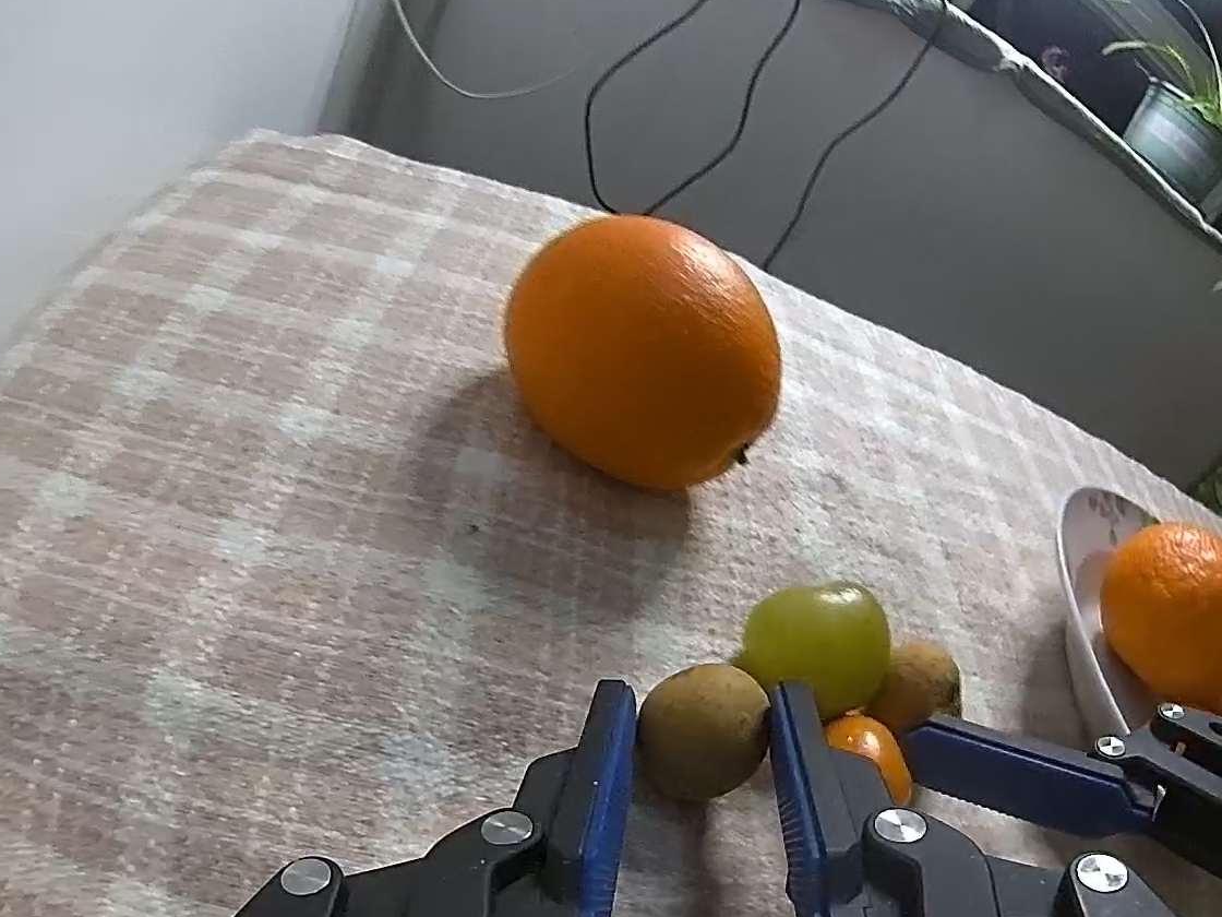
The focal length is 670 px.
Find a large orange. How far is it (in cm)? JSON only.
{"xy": [639, 341], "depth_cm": 14.2}
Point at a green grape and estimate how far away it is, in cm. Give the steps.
Pixel: (827, 636)
Edge pixels: (756, 604), (883, 676)
Size in the image = √((883 - 756)² + (676 - 604)²) = 146 px
Actual size ≈ 3.4 cm
Distance = focal length · actual size / size in the image = 670 · 3.4 / 146 = 15.6 cm
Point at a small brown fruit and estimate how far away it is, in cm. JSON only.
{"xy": [701, 719], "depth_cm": 11.8}
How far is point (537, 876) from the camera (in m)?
0.076
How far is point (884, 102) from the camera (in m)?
0.448
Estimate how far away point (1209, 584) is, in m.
0.173
